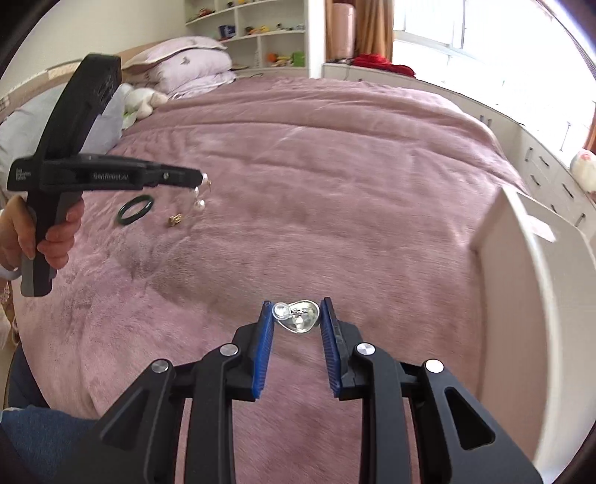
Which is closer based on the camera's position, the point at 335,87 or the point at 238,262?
the point at 238,262

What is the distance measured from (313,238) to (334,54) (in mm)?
2009

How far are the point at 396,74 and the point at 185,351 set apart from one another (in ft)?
6.522

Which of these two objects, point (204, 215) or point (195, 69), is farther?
point (195, 69)

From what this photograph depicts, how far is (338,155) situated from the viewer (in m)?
0.385

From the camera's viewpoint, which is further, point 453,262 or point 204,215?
point 204,215

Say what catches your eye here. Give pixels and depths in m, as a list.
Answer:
- pink bed (335, 179): 0.330 m
- silver heart earring (300, 321): 0.116 m

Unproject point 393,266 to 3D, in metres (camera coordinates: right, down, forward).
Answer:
(0.097, 0.018, 0.218)

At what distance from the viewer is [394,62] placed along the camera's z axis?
149.0cm

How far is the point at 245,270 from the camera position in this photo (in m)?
0.223

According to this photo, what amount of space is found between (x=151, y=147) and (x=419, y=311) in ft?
2.458

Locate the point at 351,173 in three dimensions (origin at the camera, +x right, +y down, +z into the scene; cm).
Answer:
(8.3, -11.7, 34.0)

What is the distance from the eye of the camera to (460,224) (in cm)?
25.2

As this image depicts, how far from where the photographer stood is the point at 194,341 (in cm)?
17.5

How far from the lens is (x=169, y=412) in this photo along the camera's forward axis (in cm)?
4.7

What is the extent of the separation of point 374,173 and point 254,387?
353mm

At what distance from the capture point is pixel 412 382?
0.197 feet

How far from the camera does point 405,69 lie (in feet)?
3.987
